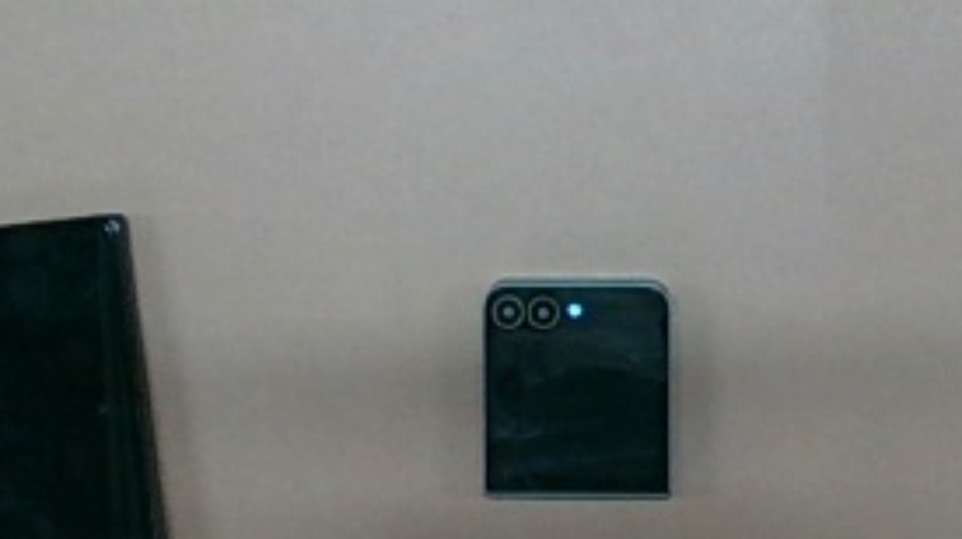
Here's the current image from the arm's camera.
Q: If this shot were displayed mirrored, like a selfie preview, is the long slim black phone @ (43, 292) on the left or right of the small near-square black phone @ (571, 344)?
A: right
Q: Which side of the long slim black phone @ (43, 292), right or left as the camera sees it, would you poke so that it slides closer to the small near-square black phone @ (571, 344)?
A: left
